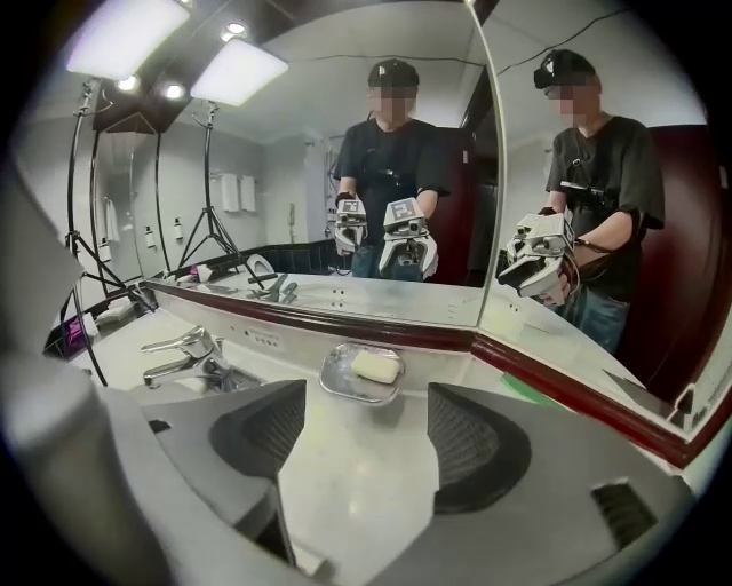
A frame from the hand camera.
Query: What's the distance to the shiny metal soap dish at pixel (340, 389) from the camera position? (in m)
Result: 0.187 meters
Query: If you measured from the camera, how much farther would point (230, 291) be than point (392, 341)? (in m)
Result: 0.108 meters
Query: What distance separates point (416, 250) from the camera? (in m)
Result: 0.364 meters
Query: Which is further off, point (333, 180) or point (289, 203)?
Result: point (333, 180)
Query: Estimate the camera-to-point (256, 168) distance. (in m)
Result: 1.410 meters
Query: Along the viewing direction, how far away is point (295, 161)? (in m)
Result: 1.445 meters
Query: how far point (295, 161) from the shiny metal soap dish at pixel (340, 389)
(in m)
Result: 2.108 meters
